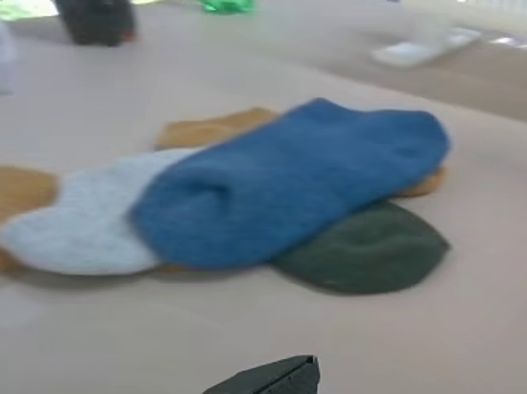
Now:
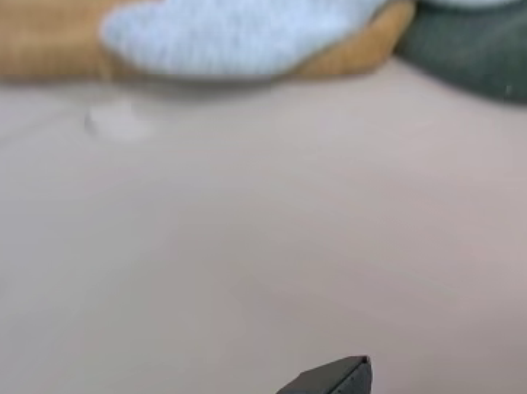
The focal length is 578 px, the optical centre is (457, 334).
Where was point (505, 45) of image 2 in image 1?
[327, 247]
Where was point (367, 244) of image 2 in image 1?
out of view
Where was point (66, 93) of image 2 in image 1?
out of view
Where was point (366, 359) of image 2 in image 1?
on the gripper
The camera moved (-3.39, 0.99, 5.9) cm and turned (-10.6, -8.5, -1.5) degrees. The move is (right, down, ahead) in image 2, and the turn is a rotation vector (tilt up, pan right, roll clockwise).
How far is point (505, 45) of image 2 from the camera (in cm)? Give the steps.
Same point in image 1: (327, 247)
Lens distortion: small
With the camera's turn undone = (327, 247) rotated by (10.6, 8.5, 1.5) degrees = (415, 134)
Parallax in x = 415 − 505 = -90 px
Pixels from centre = 415 − 457 = -42 px
Depth = (focal length × move right − pixels from centre × move ahead) / parallax = (578 × (-3.39) − (-42) × 5.9) / (-90) = (-1959.42 − (-247.8)) / (-90) = -1711.62 / (-90) = 19.0 cm
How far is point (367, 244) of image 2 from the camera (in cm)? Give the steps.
Same point in image 1: out of view, so can't triangulate
Depth ≈ 13.6 cm
